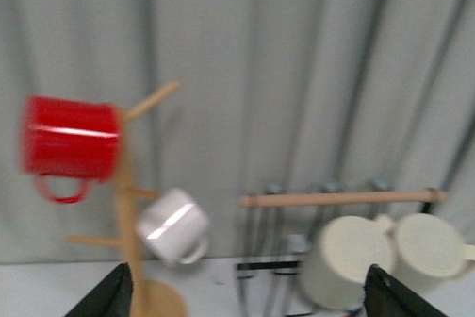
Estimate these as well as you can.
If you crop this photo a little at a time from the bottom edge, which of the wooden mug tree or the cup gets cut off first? the wooden mug tree
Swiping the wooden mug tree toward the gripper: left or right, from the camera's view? right
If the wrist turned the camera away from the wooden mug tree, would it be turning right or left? right
